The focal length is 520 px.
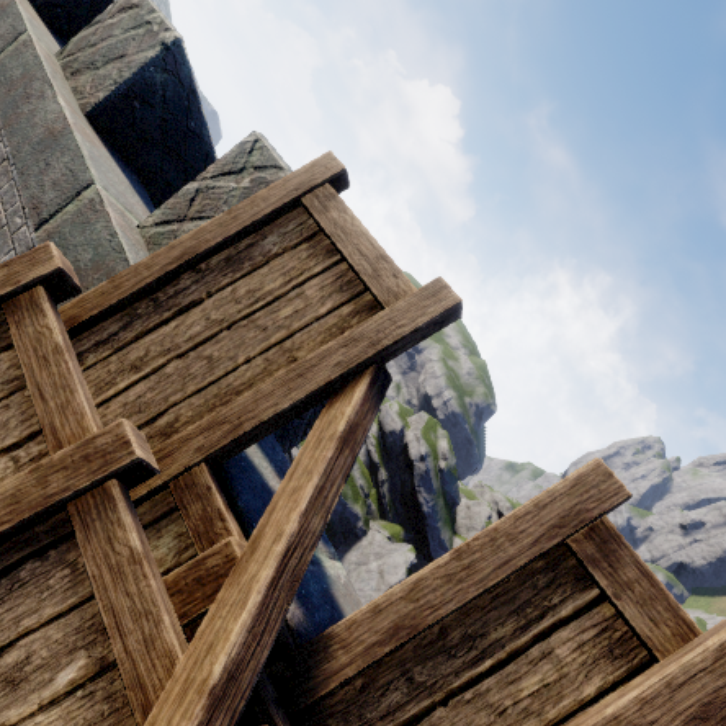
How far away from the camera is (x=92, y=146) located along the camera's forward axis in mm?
4091

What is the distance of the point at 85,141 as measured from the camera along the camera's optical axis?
13.1ft

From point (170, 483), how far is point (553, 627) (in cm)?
145

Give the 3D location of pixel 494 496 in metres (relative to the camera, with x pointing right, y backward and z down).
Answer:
(17.15, -67.64, 17.67)

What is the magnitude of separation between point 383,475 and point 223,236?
5679 cm

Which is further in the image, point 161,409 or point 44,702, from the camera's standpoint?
point 161,409

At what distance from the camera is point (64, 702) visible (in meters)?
1.30

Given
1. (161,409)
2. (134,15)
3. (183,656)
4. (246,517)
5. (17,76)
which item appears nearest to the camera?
(183,656)

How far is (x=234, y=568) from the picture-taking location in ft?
4.86

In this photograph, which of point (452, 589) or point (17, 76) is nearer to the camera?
point (452, 589)

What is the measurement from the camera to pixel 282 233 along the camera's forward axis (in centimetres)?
253

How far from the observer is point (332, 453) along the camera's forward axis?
5.74ft

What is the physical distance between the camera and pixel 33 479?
1.58 m

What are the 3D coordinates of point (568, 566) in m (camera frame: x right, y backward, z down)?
(0.66, -1.65, 0.66)

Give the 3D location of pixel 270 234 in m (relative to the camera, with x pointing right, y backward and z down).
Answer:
(-0.44, -2.54, -0.60)

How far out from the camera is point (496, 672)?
154 cm

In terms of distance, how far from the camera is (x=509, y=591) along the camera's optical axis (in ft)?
5.39

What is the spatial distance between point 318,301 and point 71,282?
1.00 metres

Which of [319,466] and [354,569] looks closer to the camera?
[319,466]

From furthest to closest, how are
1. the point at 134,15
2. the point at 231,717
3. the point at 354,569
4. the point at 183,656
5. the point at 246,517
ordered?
1. the point at 354,569
2. the point at 134,15
3. the point at 246,517
4. the point at 183,656
5. the point at 231,717

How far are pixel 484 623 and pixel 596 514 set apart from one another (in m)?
0.50

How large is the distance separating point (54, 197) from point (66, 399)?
2.42 m

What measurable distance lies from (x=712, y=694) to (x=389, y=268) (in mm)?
1774
